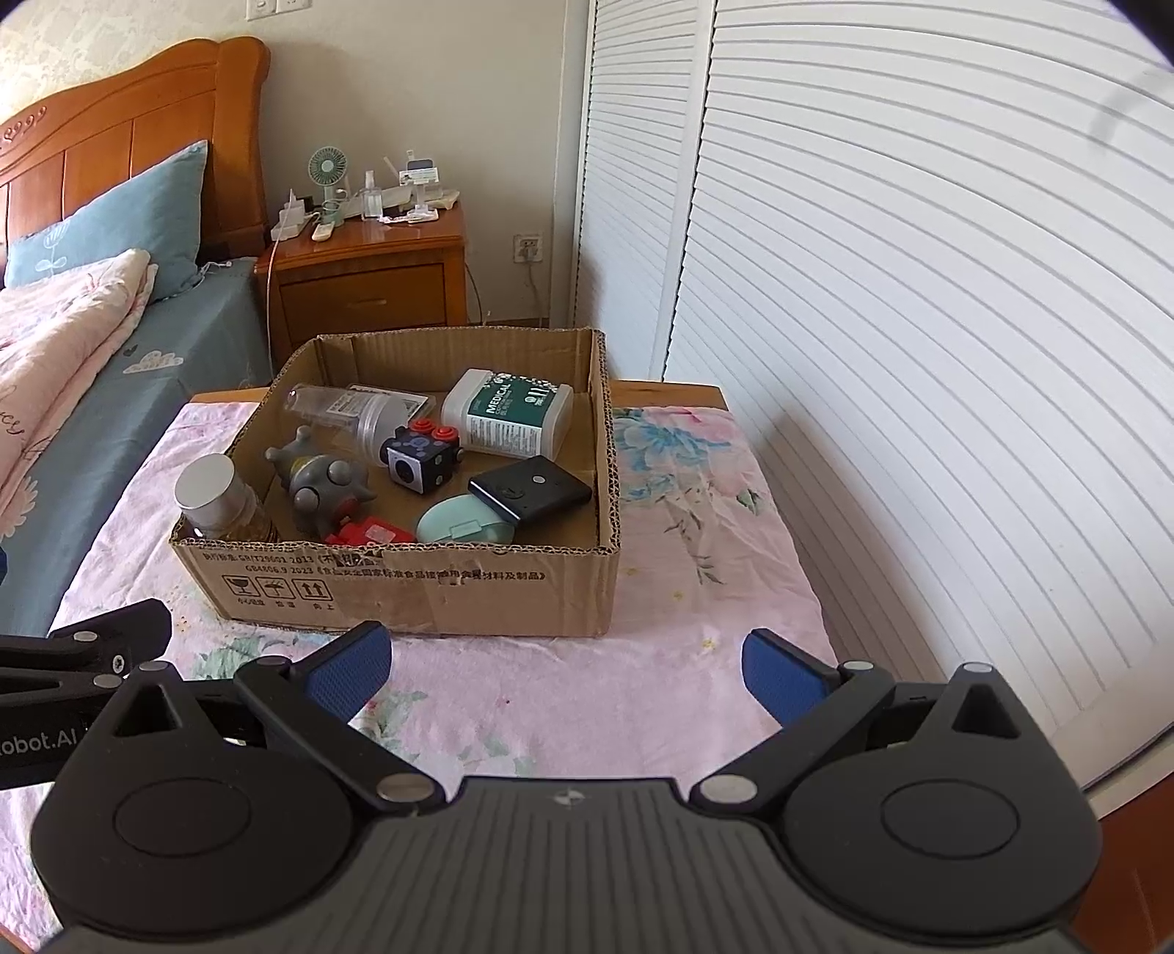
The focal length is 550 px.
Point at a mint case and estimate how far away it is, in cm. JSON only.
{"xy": [463, 521], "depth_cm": 32.4}
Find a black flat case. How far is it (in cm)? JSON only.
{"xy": [530, 488], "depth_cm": 34.1}
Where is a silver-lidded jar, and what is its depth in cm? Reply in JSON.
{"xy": [213, 494], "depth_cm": 24.2}
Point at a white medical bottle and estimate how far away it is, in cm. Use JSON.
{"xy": [511, 413], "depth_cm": 37.2}
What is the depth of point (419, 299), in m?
1.130
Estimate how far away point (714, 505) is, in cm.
39.2
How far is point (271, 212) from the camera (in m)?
1.152
